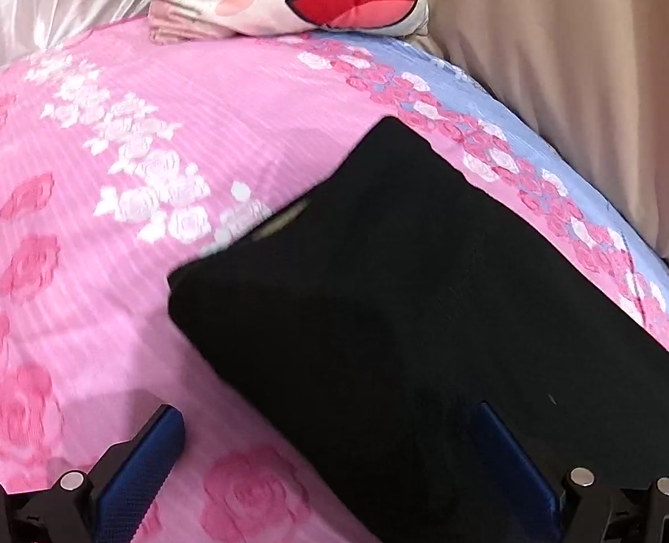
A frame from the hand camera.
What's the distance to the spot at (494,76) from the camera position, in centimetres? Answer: 39.9 cm.
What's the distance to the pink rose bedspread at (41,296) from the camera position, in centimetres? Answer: 11.6 cm.
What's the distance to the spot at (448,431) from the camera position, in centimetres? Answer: 11.9 cm.
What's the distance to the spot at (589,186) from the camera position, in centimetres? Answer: 37.5 cm.
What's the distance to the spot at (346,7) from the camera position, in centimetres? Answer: 34.8 cm.
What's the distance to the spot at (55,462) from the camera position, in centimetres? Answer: 8.3 cm.
